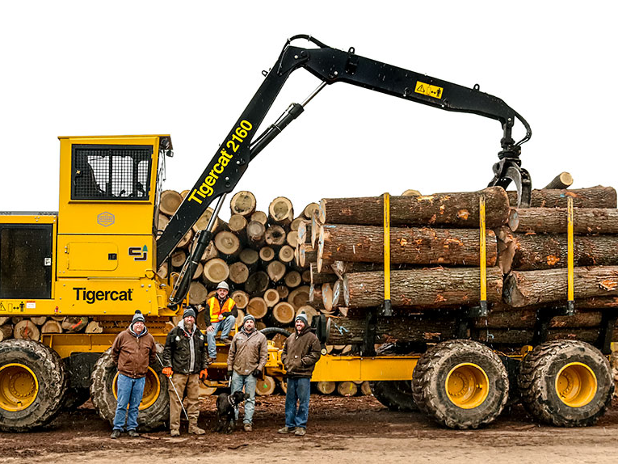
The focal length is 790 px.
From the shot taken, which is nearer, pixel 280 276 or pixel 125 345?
pixel 125 345

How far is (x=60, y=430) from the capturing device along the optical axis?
408 inches

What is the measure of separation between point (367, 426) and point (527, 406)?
2.19 metres

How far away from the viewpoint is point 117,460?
8247mm

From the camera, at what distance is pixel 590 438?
9.46 m

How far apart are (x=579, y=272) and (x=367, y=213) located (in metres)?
3.11

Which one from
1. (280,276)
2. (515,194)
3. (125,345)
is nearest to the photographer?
(125,345)

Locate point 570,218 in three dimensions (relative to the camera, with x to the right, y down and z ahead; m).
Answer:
(3.65, -0.19, 10.91)

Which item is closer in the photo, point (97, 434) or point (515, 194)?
point (97, 434)

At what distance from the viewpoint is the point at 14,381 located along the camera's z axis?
10.4m

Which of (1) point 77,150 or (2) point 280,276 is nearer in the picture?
(1) point 77,150

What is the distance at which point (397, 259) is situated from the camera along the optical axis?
1044cm

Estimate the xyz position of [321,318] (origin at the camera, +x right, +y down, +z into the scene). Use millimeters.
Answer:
(183, 1211, 11077)

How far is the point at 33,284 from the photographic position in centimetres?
1033

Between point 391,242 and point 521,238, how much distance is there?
6.29 ft

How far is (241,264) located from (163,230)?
12.0 feet

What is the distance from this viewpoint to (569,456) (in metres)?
8.31

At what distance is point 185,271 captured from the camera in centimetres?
1104

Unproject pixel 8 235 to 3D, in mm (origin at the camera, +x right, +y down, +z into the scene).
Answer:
(-3943, 48, 10414)

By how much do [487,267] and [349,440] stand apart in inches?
122

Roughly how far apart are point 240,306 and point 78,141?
5137 mm

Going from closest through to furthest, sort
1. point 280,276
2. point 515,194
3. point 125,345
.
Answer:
1. point 125,345
2. point 515,194
3. point 280,276

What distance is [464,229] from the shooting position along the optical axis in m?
10.8
